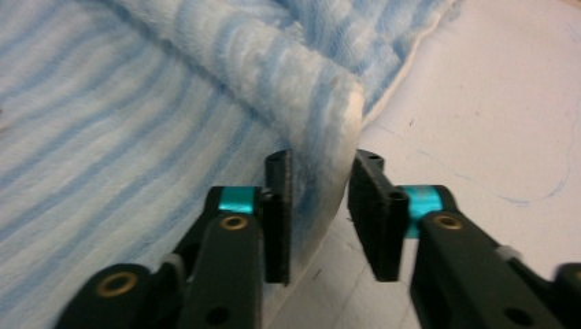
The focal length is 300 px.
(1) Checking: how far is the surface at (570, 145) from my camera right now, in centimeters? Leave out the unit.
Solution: 15.5
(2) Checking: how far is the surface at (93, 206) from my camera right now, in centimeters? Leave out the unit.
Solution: 9.5
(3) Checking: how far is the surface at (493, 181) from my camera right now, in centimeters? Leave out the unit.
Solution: 13.7
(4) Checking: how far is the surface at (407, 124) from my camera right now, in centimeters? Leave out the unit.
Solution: 14.8
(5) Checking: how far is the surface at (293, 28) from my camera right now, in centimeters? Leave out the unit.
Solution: 16.9
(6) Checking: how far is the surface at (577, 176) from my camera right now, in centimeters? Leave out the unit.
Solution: 14.5
